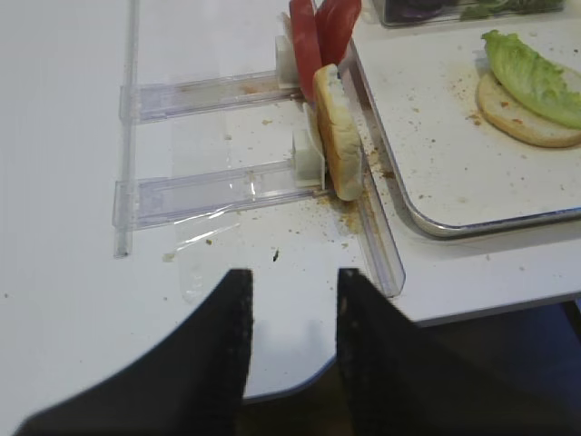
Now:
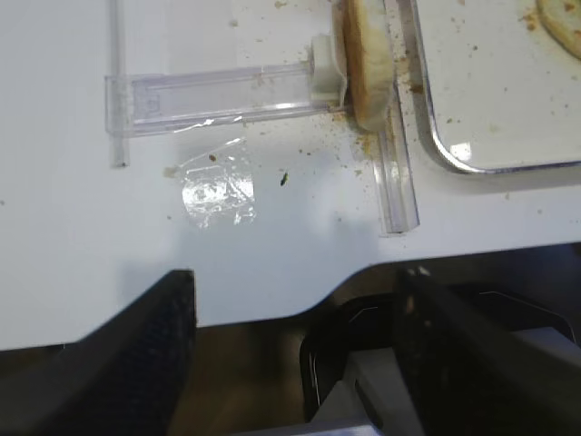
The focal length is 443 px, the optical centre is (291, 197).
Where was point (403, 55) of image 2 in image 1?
[373, 150]
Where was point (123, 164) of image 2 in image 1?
[126, 254]
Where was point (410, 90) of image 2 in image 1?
[383, 176]
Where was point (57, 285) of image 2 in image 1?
[49, 374]
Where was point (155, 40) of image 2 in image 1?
[162, 153]
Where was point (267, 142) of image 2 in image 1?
[259, 225]
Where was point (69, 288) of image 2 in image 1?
[61, 376]
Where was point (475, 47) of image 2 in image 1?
[433, 140]
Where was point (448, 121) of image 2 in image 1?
[420, 196]
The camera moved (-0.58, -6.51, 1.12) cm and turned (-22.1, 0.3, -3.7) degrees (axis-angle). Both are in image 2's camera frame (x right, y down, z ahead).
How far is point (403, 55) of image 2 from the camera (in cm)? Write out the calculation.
Match in image 1: (373, 150)
Lens distortion: small
With the camera's turn undone = (373, 150) rotated by (22.1, -0.3, 3.7) degrees = (390, -33)
Shift in y = -33 - 55 = -88 px
Pixels from centre = -33 - 197 = -230 px
Depth = (focal length * move down - pixels from centre * move ahead) / shift = (443 * (-6.51) - (-230) * 1.12) / (-88) = (-2883.93 - (-257.6)) / (-88) = -2626.33 / (-88) = 29.8 cm
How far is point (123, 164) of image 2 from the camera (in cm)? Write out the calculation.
Match in image 1: (126, 254)
Lens distortion: small
With the camera's turn undone = (126, 254) rotated by (22.1, -0.3, 3.7) degrees = (120, 69)
Shift in y = 69 - 164 = -95 px
Pixels from centre = 69 - 197 = -128 px
Depth = (focal length * move down - pixels from centre * move ahead) / shift = (443 * (-6.51) - (-128) * 1.12) / (-95) = (-2883.93 - (-143.36)) / (-95) = -2740.57 / (-95) = 28.8 cm
